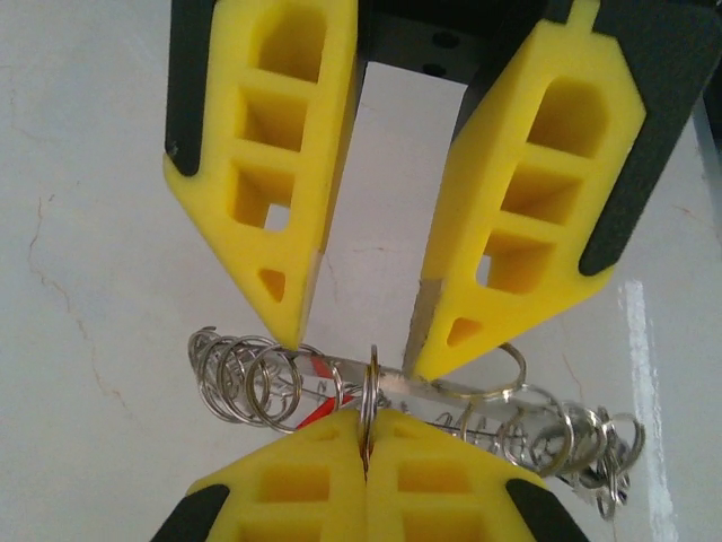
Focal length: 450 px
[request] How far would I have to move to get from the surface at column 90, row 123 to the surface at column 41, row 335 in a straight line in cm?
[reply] Around 20.0 cm.
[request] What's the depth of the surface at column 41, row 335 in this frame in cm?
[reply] Around 30.5 cm.
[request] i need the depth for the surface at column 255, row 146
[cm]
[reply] Around 6.9 cm.
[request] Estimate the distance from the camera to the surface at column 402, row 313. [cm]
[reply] Around 26.3 cm.
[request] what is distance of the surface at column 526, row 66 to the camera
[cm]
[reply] Around 6.3 cm.
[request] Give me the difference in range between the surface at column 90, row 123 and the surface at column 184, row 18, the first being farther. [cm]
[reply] Around 33.1 cm.
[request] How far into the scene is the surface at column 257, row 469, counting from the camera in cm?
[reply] Around 6.8 cm.
